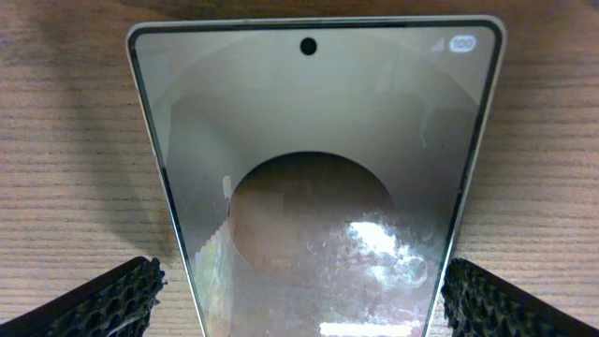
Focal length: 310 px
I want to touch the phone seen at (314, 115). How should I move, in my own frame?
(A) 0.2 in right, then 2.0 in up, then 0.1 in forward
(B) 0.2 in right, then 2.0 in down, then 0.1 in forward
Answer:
(A)
